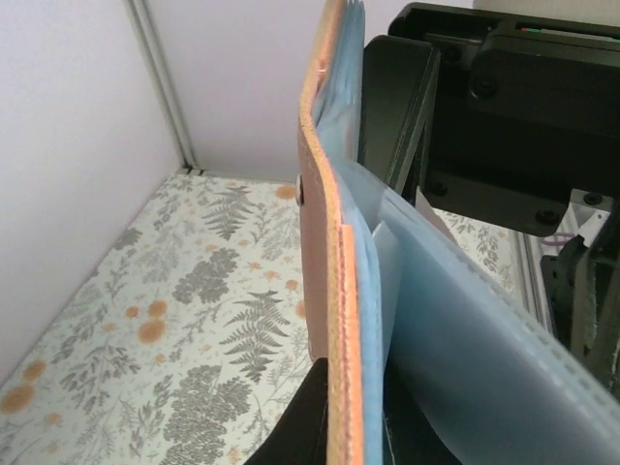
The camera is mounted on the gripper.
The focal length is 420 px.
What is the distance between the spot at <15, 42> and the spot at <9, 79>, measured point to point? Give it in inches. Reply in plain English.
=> The segment joining the spot at <15, 42> and the spot at <9, 79> has a length of 1.9 inches.
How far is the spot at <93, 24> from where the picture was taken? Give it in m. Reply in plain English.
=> The z-distance from the camera to the spot at <93, 24> is 0.683 meters.
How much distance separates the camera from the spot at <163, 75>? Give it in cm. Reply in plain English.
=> Relative to the camera, the spot at <163, 75> sits at a depth of 84.3 centimeters.
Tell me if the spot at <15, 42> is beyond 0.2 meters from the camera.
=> yes
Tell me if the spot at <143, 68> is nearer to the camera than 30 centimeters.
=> no
